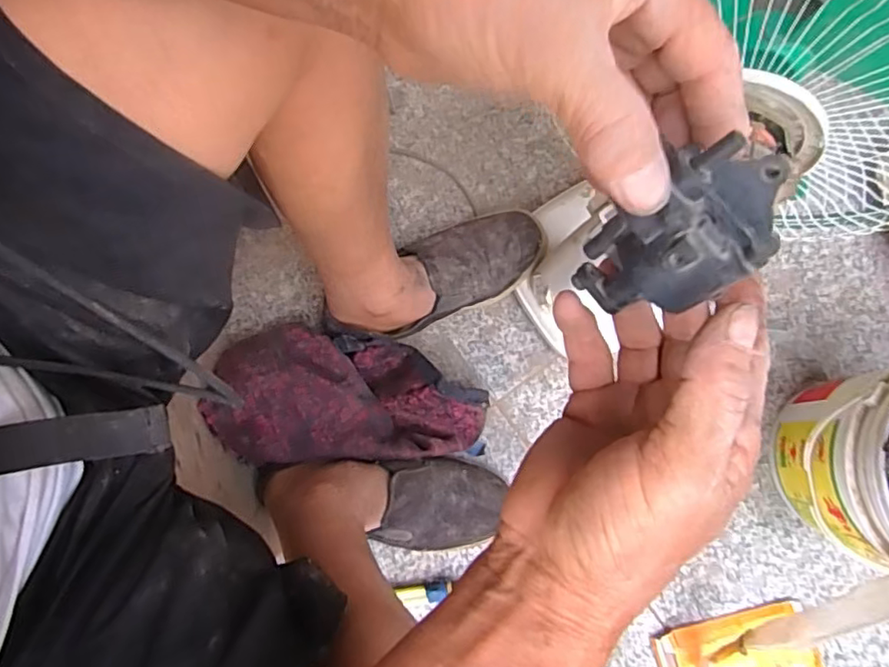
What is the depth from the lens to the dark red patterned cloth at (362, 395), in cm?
60.8
